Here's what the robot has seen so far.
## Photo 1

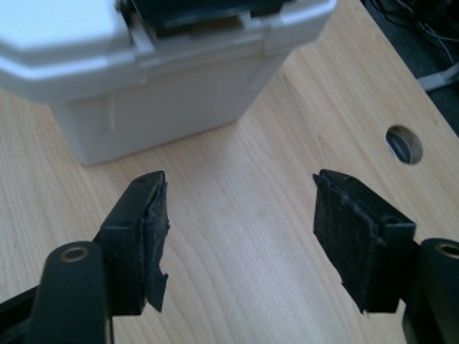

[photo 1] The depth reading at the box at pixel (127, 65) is 13.6 centimetres.
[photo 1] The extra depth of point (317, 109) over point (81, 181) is 10.3 centimetres.
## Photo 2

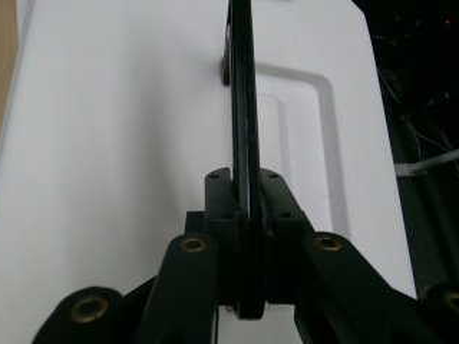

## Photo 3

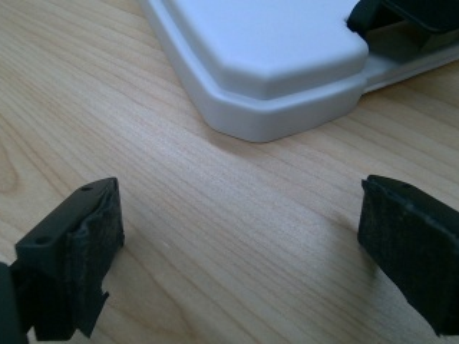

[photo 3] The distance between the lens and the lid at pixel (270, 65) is 10.3 centimetres.
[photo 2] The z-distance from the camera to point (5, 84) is 29.4 centimetres.
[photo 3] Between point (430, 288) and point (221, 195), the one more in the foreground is point (430, 288).
